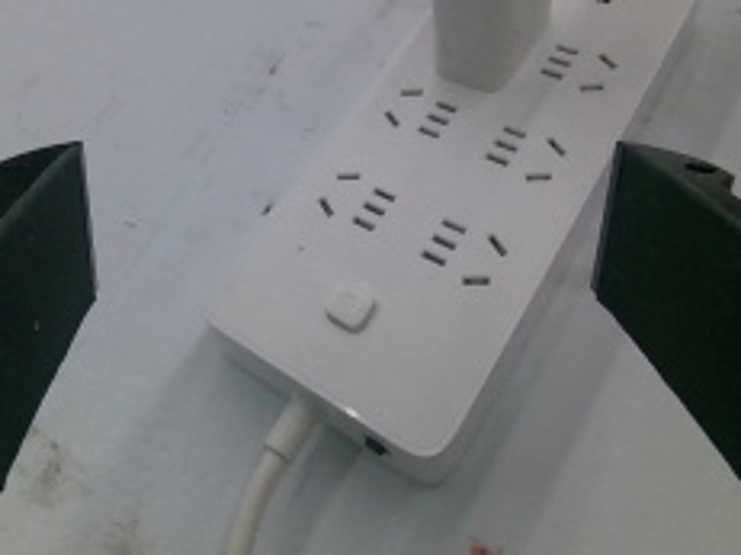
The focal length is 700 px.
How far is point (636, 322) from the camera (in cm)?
9.7
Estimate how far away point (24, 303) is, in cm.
8.4
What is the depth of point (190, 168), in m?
0.291
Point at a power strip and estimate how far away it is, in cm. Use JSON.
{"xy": [389, 287], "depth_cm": 20.9}
